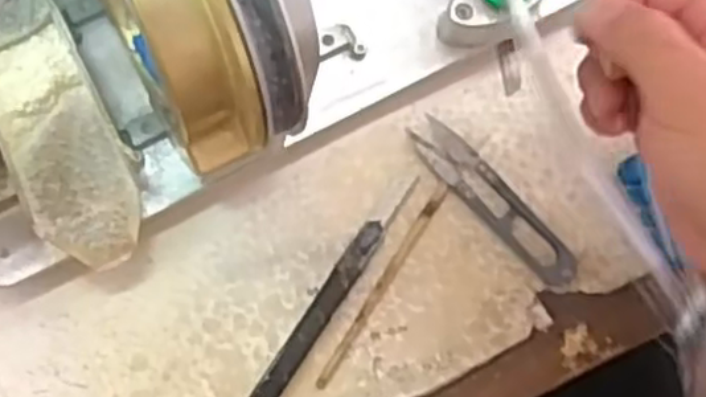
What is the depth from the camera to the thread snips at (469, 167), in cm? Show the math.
Edge pixels: (410, 126), (569, 285)
True span parallel to the image plane ~ 11.2 cm
Apparent span = sqrt((569 - 410)**2 + (285 - 126)**2) = 225 px
Focal length ~ 900 px
Distance = focal length * true span / apparent span = 900 * 11.2 / 225 = 44.8 cm
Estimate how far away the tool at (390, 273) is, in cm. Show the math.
Edge pixels: (444, 185), (317, 389)
True span parallel to the image plane ~ 11.7 cm
Apparent span = sqrt((444 - 317)**2 + (389 - 185)**2) = 240 px
Distance = focal length * true span / apparent span = 900 * 11.7 / 240 = 43.9 cm
